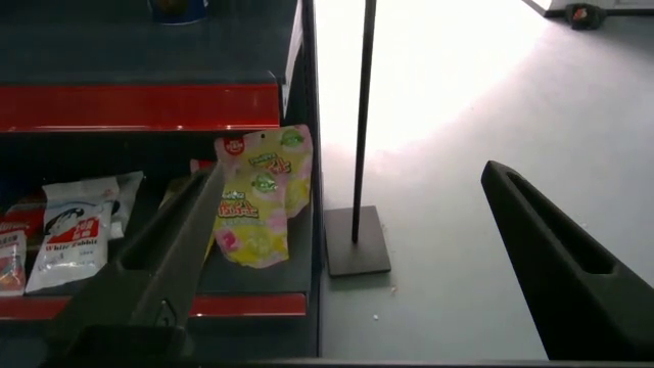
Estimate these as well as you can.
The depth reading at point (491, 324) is 111.8 centimetres.
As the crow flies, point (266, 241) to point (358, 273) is 65.6 centimetres.
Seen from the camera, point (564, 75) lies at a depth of 208.1 centimetres.
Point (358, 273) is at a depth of 118.2 centimetres.
